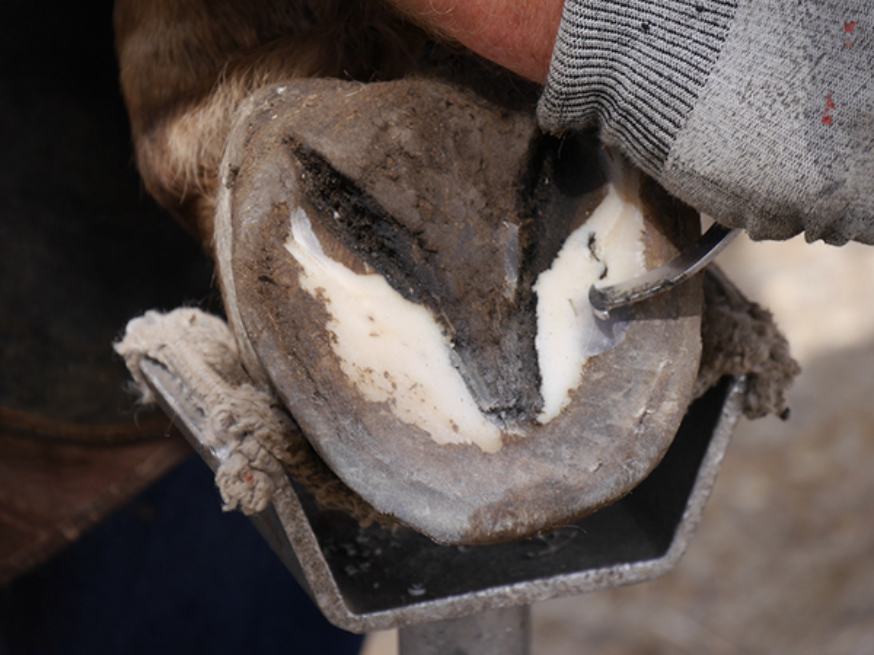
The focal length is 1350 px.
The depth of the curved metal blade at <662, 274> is 353 millimeters.
